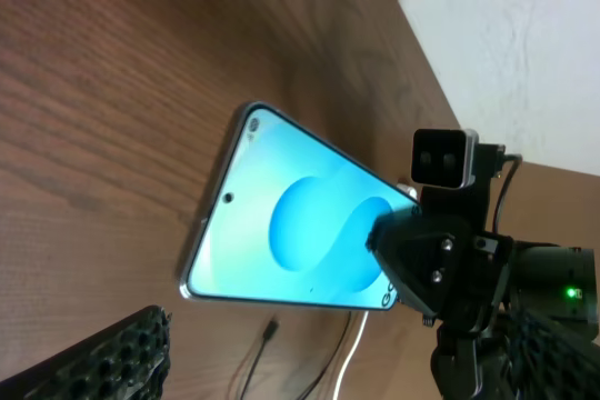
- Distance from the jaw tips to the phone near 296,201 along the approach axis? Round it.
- about 5 centimetres
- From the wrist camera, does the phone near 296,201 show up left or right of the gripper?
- left
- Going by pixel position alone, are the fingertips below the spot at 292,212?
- yes
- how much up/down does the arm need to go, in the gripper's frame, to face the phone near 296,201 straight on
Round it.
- up: 1 centimetre
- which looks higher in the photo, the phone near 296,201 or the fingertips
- the phone near 296,201
